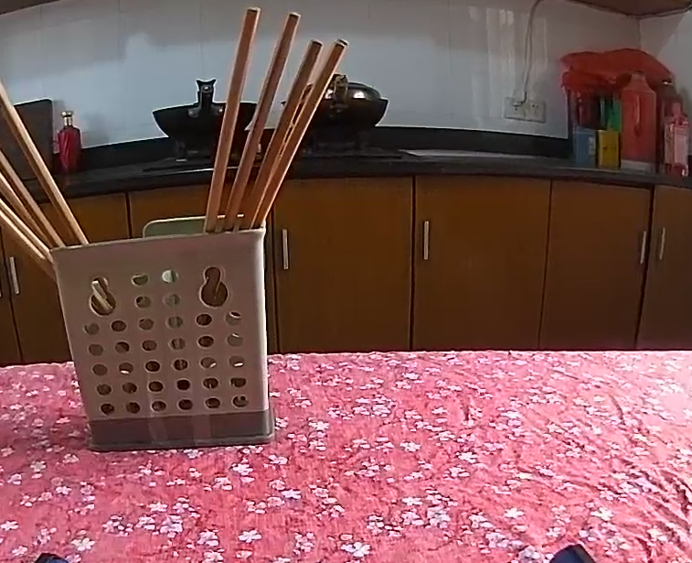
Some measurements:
how far is the perforated holder seen at [173, 358] from the spot at pixel [655, 81] in real life
(Unit: m) Leave out the unit.
2.138
Report the point-to-point distance between the spot at pixel [686, 183] and the spot at pixel [37, 394]. (Unit: m) Leave out the unit.
1.907
is the perforated holder seen at [173, 358] nearer to camera compared to the spot at pixel [655, 81]
Answer yes or no.
Yes.
What is the depth value of the spot at pixel [686, 183] in m? Leave out the unit.
1.640
